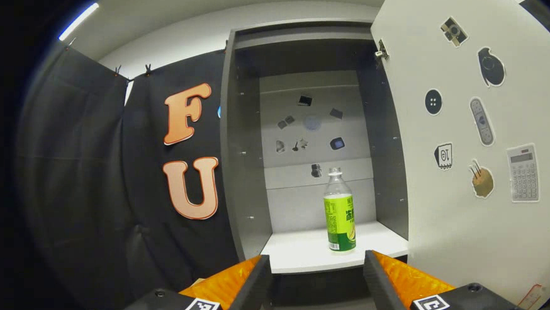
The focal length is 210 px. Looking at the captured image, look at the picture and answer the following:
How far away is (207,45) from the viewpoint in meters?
1.095

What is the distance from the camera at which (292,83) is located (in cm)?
70.2

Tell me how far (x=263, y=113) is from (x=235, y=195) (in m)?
0.411

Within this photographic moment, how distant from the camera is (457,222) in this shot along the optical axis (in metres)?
0.164

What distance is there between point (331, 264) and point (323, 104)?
567 mm

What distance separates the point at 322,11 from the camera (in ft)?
4.243

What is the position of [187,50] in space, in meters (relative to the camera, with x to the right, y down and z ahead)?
(-0.640, -0.793, 1.107)

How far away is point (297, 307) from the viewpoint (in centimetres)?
38.1

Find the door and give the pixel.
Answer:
(492, 143)

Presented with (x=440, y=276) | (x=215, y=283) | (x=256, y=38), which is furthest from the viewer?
(x=256, y=38)

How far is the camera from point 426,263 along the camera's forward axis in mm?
220

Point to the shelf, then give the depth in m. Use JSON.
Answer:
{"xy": [303, 253], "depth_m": 0.401}

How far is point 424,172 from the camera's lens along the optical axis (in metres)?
0.256

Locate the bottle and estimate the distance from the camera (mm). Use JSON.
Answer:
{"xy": [338, 210], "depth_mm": 368}

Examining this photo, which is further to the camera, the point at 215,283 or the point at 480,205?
the point at 480,205

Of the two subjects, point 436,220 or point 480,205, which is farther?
point 436,220

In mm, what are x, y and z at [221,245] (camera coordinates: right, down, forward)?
(-263, 457, 816)

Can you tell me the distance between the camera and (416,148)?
0.279 metres

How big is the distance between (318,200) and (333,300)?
0.359m

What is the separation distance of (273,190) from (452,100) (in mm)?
566
